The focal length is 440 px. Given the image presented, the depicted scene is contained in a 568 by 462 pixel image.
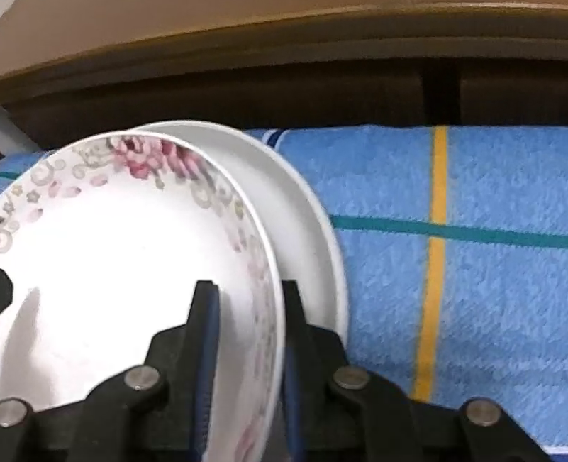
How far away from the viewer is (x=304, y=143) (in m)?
0.197

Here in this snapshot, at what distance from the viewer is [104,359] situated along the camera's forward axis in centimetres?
15.7

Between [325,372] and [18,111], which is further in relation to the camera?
[18,111]

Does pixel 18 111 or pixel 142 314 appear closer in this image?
pixel 142 314

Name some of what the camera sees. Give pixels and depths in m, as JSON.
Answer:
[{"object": "blue checked tablecloth", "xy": [537, 304], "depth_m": 0.134}]

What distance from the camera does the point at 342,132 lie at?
0.646ft

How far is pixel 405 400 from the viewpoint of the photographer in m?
0.076

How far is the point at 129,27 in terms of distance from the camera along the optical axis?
0.210 meters

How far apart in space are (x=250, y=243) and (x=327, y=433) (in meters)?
0.066

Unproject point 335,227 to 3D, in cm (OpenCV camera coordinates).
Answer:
(2.1, -0.1, 17.3)

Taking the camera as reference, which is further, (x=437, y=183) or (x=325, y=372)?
(x=437, y=183)

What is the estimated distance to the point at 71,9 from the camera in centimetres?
25.5

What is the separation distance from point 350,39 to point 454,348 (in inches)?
5.11

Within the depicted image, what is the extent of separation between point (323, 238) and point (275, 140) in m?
0.064

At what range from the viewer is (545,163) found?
0.153 metres

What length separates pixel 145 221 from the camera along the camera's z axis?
0.553 feet

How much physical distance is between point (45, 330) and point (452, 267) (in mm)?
168

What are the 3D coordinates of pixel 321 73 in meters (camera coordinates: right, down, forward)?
(0.019, -0.075, 0.199)
